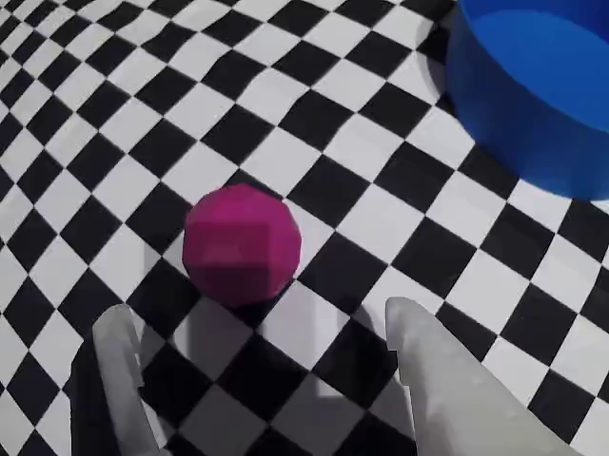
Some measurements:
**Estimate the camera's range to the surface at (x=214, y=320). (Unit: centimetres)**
~15.3 cm

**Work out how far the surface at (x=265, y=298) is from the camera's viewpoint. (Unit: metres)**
~0.140 m

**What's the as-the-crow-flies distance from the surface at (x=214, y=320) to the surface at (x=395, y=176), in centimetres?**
~7.4 cm

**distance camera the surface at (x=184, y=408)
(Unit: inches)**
~5.6 in

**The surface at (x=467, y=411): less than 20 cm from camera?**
yes

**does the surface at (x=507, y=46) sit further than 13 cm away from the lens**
yes

